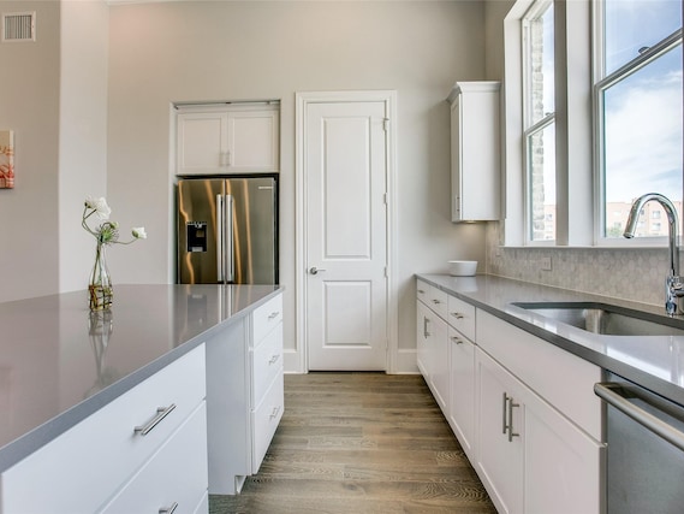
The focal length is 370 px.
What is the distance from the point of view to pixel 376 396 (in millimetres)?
2760

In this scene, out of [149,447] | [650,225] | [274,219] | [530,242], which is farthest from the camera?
[274,219]

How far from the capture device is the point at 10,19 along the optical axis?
10.0 ft

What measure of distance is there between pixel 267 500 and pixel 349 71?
10.5 ft

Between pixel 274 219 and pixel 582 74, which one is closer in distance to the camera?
pixel 582 74

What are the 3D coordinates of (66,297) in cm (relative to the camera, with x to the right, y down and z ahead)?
(-127, 19, 171)

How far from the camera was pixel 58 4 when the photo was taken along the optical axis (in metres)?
3.02

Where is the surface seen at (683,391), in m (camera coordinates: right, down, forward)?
(0.54, 0.21, 0.59)

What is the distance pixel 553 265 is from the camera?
2.17 meters

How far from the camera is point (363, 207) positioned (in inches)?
130

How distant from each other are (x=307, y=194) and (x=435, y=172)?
1155mm

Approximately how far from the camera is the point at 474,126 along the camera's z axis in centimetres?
295

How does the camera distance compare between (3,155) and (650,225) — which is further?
(3,155)

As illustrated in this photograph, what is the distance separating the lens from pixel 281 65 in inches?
131

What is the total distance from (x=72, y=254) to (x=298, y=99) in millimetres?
2335

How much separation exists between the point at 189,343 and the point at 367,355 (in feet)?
8.40

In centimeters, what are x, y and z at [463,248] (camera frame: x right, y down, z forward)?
(107, -7, 328)

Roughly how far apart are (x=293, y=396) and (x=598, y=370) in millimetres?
2288

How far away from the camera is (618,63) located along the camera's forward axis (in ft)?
6.05

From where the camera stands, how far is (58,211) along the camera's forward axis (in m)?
3.02

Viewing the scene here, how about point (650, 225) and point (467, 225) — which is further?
point (467, 225)

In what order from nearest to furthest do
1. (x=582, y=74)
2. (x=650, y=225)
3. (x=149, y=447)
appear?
(x=149, y=447), (x=650, y=225), (x=582, y=74)

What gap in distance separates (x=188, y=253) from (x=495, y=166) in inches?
108
